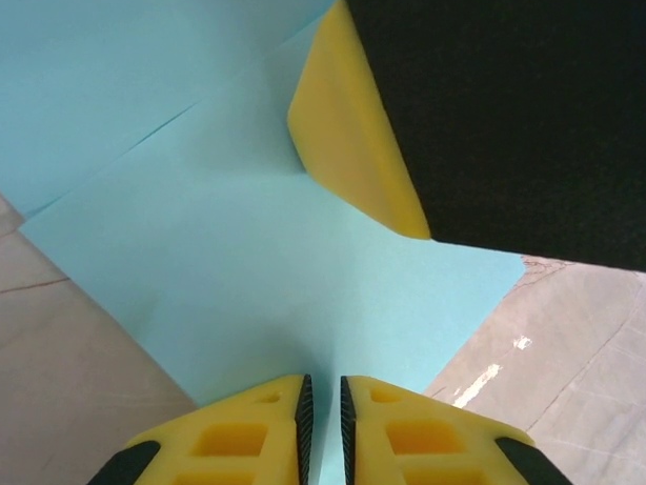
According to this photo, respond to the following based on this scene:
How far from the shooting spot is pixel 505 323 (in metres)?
0.129

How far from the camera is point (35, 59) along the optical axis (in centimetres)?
6.8

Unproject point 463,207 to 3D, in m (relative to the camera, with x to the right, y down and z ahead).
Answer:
(0.019, -0.005, 0.055)

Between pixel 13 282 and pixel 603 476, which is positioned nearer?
pixel 13 282

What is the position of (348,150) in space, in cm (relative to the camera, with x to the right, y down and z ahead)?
(0.4, -1.4, 6.5)

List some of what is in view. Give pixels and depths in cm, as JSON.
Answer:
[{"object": "paper", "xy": [255, 281], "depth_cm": 8.8}, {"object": "table", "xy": [66, 386], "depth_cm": 7.3}]

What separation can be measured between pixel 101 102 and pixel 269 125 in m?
0.032

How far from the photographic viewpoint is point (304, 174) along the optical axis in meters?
0.093

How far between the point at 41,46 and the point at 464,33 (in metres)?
0.067

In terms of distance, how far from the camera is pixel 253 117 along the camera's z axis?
8.6cm

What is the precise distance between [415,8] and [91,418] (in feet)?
0.275

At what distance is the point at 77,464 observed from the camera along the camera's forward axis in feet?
0.243

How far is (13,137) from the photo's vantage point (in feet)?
0.219

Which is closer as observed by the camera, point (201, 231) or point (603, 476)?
point (201, 231)

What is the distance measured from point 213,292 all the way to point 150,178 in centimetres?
2.5

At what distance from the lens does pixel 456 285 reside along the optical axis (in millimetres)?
117

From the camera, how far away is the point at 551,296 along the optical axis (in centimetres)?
14.0

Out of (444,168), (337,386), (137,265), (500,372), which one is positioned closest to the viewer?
(444,168)
